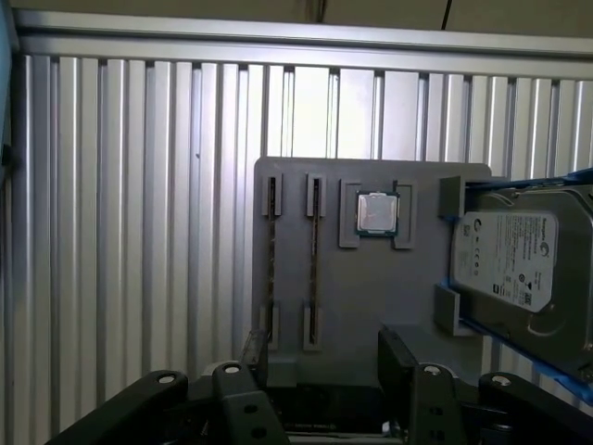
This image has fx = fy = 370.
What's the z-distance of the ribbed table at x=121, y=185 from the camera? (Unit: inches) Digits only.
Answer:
12.4
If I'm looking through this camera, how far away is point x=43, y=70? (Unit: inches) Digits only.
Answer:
12.1
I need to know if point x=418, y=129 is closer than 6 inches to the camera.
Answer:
No.
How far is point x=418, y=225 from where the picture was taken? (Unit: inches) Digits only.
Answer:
12.4
